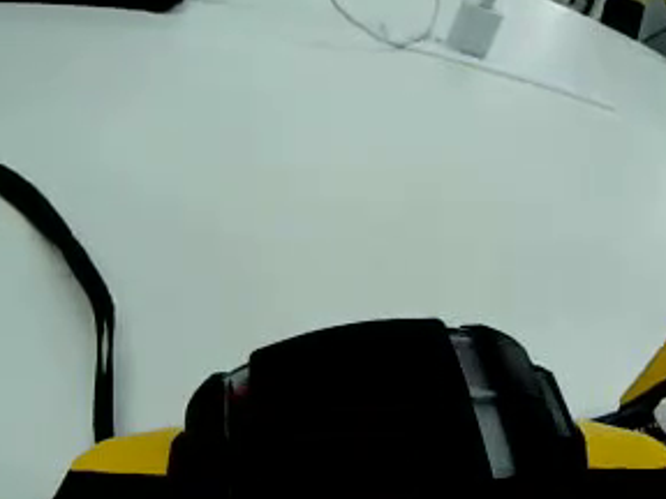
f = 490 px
With the tape measure near column 359, row 435 set to zero depth, the spot at column 311, row 243 sits at 147 millimetres.
The depth of the spot at column 475, row 77 exceeds that of the spot at column 530, row 153 by 81 millimetres.
The Euclidean distance from the tape measure near column 359, row 435 to the spot at column 530, row 153 measures 326 millimetres.
In the comparison between the spot at column 507, row 40 and the spot at column 648, row 192, the closer to the camera is the spot at column 648, row 192.
Along the camera's viewing axis, the spot at column 639, row 333 is 234 millimetres out.
